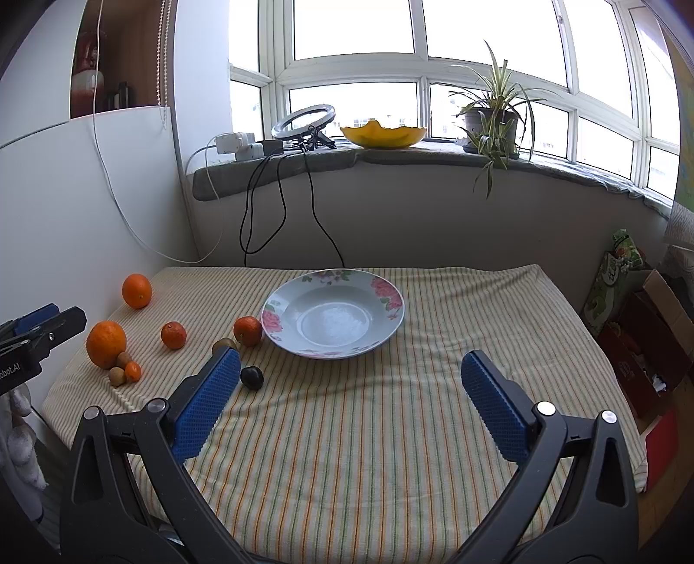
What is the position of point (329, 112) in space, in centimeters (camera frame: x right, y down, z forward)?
(-7.0, -57.3, 82.2)

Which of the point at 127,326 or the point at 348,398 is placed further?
the point at 127,326

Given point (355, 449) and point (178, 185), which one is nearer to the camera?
point (355, 449)

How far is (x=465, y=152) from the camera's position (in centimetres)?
54.2

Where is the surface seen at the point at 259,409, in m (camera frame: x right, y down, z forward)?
(-0.089, 0.134, 0.228)

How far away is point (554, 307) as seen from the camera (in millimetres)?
313

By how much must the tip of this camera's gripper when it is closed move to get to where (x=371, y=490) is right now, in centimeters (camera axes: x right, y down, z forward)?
(1.6, 13.5, 3.0)

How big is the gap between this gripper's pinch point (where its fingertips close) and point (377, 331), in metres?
0.180

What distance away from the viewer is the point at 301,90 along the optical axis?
1.093 metres

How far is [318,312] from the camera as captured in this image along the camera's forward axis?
0.363 meters

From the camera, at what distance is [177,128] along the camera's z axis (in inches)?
19.98

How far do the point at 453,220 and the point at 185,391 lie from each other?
57.5 centimetres

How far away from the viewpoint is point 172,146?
52.0 cm

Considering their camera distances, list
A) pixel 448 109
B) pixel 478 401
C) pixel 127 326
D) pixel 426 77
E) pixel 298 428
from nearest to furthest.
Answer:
pixel 478 401 → pixel 298 428 → pixel 127 326 → pixel 426 77 → pixel 448 109

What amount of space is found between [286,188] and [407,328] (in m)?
0.397

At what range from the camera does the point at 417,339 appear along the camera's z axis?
311 mm

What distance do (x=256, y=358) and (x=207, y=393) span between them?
0.238m

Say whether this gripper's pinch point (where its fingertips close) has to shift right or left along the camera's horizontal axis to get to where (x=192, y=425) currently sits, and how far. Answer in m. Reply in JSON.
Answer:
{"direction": "left", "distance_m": 0.050}

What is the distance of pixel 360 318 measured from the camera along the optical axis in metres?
0.346

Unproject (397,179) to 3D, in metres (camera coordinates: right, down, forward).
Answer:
(0.101, -0.194, 0.520)

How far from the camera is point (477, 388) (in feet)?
0.281

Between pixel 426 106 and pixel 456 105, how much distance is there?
15.5cm

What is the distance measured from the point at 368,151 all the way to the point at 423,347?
0.397 metres

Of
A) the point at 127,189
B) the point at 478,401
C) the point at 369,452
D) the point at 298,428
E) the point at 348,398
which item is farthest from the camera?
the point at 127,189

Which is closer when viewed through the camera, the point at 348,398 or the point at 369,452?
the point at 369,452

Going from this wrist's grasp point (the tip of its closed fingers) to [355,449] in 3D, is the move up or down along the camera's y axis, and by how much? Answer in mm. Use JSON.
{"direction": "down", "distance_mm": 114}

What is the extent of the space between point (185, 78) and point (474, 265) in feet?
2.997
